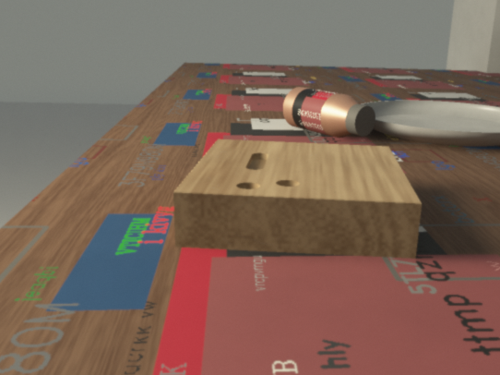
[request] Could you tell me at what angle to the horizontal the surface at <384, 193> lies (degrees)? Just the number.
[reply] 0
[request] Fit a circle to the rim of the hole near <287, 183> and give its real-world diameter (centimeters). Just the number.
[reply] 1.3
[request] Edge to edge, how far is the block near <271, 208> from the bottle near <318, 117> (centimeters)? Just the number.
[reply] 13.9
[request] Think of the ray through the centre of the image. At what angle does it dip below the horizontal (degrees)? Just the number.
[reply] 17
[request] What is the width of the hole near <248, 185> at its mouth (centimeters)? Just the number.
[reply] 1.3
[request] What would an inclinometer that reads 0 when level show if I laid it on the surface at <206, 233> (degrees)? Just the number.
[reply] 90
